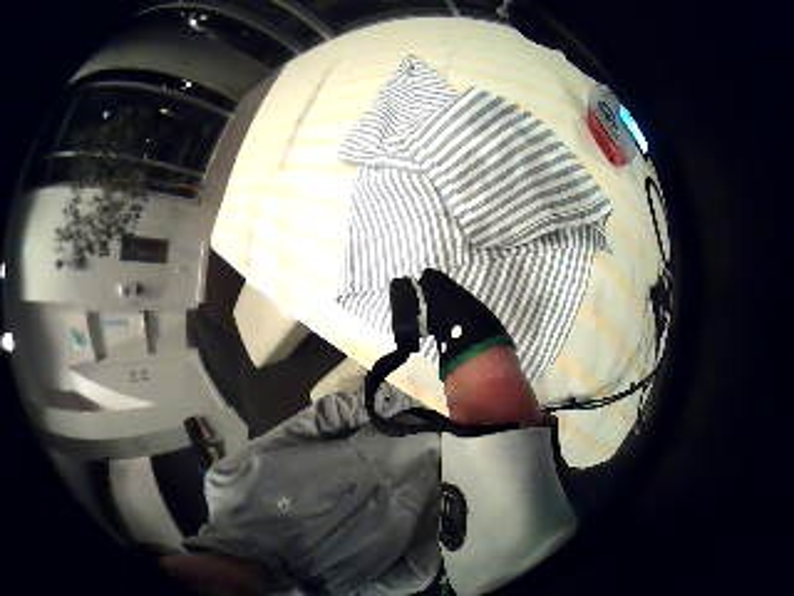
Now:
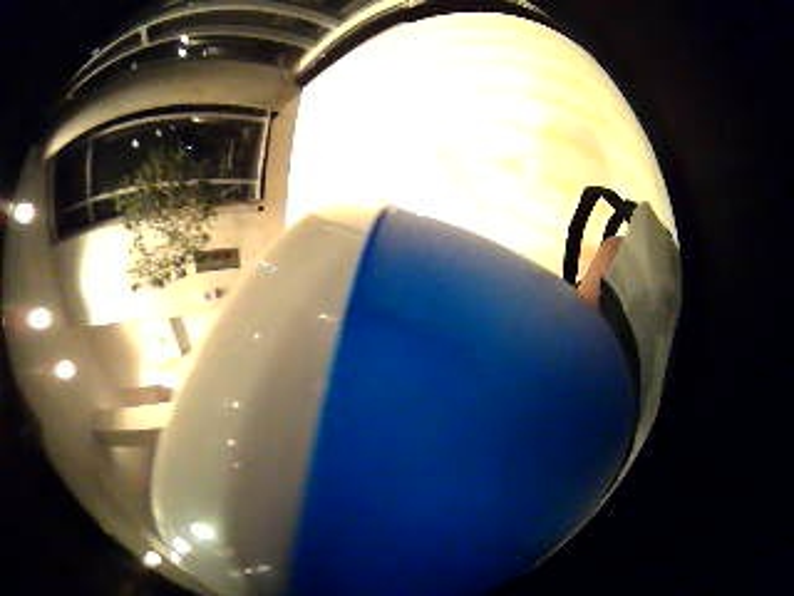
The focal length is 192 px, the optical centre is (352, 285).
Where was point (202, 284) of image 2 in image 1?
[123, 274]
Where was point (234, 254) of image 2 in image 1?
[162, 247]
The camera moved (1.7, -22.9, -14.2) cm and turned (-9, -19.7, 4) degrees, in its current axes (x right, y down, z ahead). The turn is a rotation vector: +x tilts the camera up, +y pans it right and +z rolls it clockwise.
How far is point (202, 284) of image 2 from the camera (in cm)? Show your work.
Match in image 1: (123, 274)
Lens distortion: too large to triangulate
Depth ≈ 248.3 cm
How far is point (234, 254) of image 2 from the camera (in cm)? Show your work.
Match in image 1: (162, 247)
Lens distortion: too large to triangulate
Depth ≈ 262.6 cm
